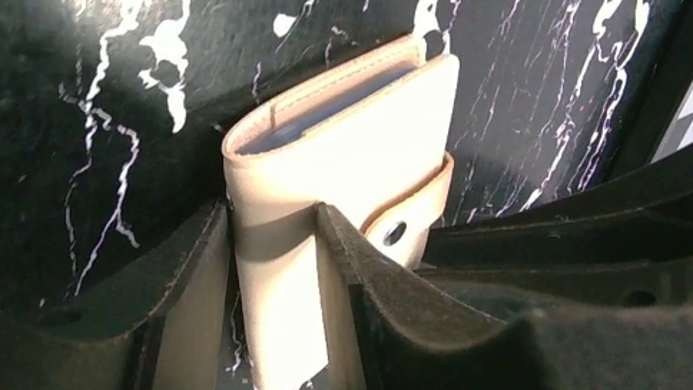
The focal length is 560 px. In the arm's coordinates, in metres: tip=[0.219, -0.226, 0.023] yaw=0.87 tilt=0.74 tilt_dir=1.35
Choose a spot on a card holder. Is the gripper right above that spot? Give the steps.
Card holder: pixel (352, 139)
Spot straight below the gripper: (270, 213)
Error right in the picture ≈ 0.021 m
Error up in the picture ≈ 0.018 m
Picture right, in the arm's axes = (cos(yaw), sin(yaw)) = (cos(0.87), sin(0.87)) = (0.645, 0.764)
Picture up, in the arm's axes = (-sin(yaw), cos(yaw)) = (-0.764, 0.645)
Move = error right × picture right + error up × picture up = 0.021 × (0.645, 0.764) + 0.018 × (-0.764, 0.645) = (0.000, 0.028) m
New position = tip + move = (0.219, -0.226) + (0.000, 0.028) = (0.219, -0.198) m
Length of the move = √(0.000² + 0.028²) = 0.028 m
Lined up (within 0.02 m)? 0.028 ≥ 0.02, so no
